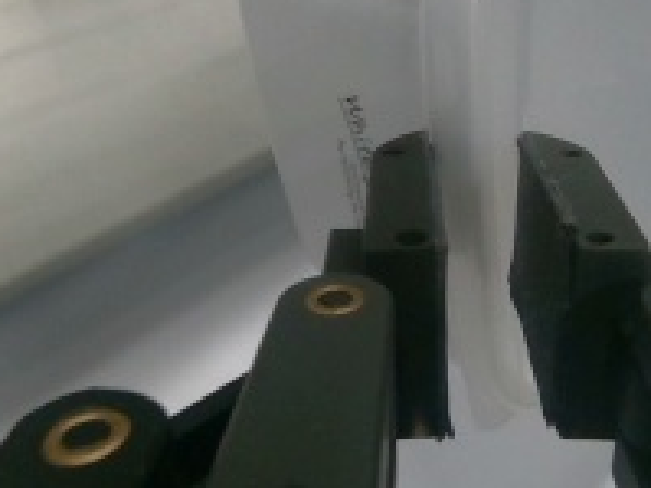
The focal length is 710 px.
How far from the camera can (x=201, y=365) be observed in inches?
10.14

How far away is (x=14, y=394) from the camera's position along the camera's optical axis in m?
0.24

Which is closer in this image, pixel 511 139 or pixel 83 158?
pixel 511 139

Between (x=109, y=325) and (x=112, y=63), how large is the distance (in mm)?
121

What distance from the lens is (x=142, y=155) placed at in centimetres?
29.1

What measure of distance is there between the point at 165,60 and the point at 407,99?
0.713 feet

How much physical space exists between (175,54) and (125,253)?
0.333 feet

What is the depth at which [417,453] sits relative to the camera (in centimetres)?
24.8

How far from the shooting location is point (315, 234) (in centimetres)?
19.2

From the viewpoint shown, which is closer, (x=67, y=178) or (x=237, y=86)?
(x=67, y=178)

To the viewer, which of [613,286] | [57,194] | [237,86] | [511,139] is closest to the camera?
[613,286]

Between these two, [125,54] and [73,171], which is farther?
[125,54]

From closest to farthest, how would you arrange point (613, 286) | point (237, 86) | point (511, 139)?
point (613, 286)
point (511, 139)
point (237, 86)

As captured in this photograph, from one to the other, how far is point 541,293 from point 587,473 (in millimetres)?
190

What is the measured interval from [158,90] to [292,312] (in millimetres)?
259

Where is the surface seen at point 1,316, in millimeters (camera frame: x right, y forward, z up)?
(-108, 259, -24)

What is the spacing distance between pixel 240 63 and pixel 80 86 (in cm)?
6.9

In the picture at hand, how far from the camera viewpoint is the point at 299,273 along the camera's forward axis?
0.28 meters

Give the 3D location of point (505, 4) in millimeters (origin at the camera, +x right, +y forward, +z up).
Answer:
(28, 107, 37)

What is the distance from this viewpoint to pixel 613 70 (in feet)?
0.53

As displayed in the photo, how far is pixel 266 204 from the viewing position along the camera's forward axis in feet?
1.00

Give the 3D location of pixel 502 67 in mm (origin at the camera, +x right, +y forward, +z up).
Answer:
(29, 111, 29)

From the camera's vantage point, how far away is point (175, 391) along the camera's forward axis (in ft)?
0.82
